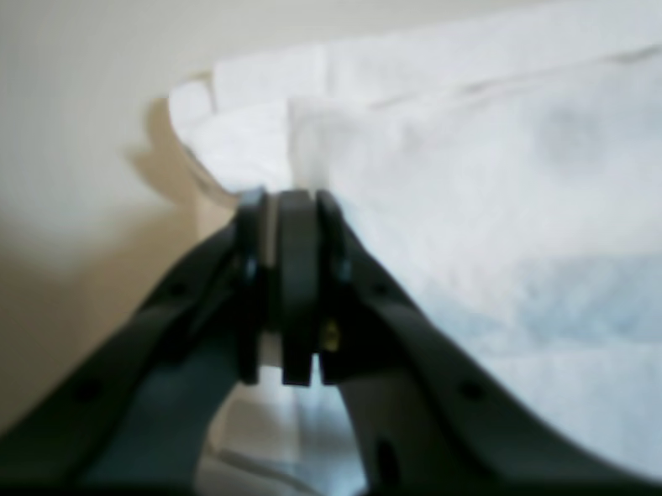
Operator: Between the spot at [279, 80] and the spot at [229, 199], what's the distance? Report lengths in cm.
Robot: 4.1 cm.
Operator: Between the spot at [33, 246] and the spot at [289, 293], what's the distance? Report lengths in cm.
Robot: 10.5 cm.
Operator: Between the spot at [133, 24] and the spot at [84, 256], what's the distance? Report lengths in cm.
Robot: 7.5 cm.
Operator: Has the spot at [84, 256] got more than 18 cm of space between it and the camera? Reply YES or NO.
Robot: NO.
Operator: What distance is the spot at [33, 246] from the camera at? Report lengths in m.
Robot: 0.146 m.
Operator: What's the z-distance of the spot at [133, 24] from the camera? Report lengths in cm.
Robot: 13.3 cm.
